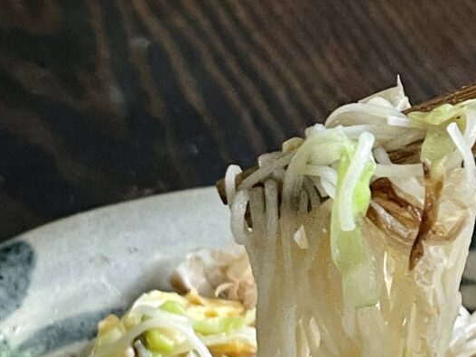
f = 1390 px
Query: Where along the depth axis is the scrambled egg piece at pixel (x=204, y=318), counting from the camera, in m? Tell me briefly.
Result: 0.374 metres or so.
